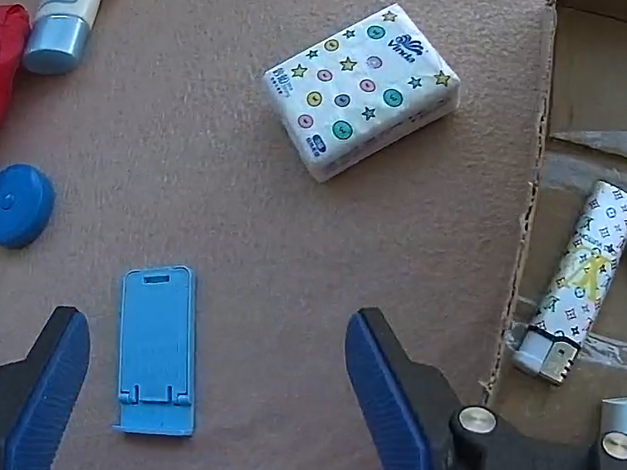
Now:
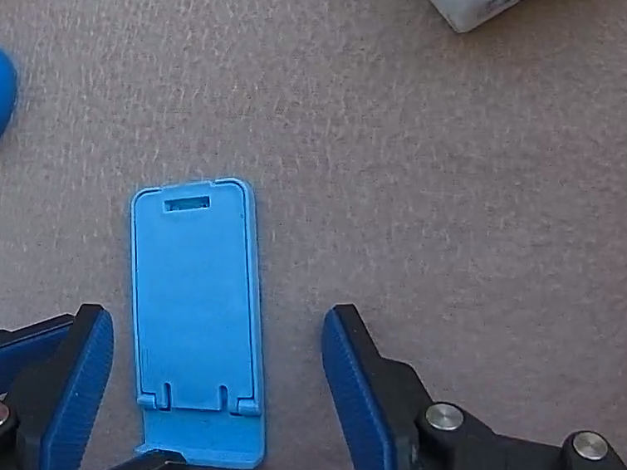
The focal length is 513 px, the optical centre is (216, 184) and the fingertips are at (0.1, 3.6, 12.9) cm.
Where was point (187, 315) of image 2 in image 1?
[150, 344]
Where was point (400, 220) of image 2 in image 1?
[275, 291]
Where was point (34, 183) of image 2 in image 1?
[62, 264]
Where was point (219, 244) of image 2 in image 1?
[173, 303]
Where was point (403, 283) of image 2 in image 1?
[274, 328]
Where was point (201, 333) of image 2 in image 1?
[158, 355]
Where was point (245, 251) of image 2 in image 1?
[187, 308]
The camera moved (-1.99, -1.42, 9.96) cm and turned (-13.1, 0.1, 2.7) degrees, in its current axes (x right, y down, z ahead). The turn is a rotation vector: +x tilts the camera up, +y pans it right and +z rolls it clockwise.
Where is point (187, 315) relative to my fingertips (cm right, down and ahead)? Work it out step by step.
Same point in image 1: (150, 344)
Lens distortion: small
Without the rotation = (150, 344) rotated by (13.1, -0.1, -2.7) degrees = (157, 225)
Disparity in y = 225 - 315 = -90 px
Pixels from centre = 225 - 184 = 41 px
Depth = (focal length * move down - pixels from centre * move ahead) / disparity = (513 * (-1.42) - 41 * 9.96) / (-90) = (-728.46 - 408.36) / (-90) = -1136.82 / (-90) = 12.6 cm
Right of the camera = (x - centre x) * depth / focal length = (187 - 216) * 12.6 / 513 = -0.7 cm
Down from the camera = (y - centre y) * depth / focal length = (315 - 184) * 12.6 / 513 = 3.2 cm
Offset = (right, down, depth) - fingertips = (-0.7, 3.2, 12.6) - (0.1, 3.6, 12.9) = (-0.8, -0.4, -0.3) cm
Between the fingers? yes
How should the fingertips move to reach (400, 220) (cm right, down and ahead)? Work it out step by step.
Same point in image 1: (275, 291)
Lens distortion: small
Without the rotation = (275, 291) rotated by (13.1, -0.1, -2.7) degrees = (275, 169)
Disparity in x = 275 - 400 = -125 px
Pixels from centre = 275 - 216 = 59 px
Depth = (focal length * move right - pixels from centre * move ahead) / disparity = (513 * (-1.99) - 59 * 9.96) / (-125) = (-1020.87 - 587.64) / (-125) = -1608.51 / (-125) = 12.9 cm
Right of the camera ≈ 4.9 cm
Down from the camera ≈ 1.0 cm
Offset = (right, down, depth) - fingertips = (4.9, 1.0, 12.9) - (0.1, 3.6, 12.9) = (4.8, -2.6, 0.0) cm
Between the fingers? no
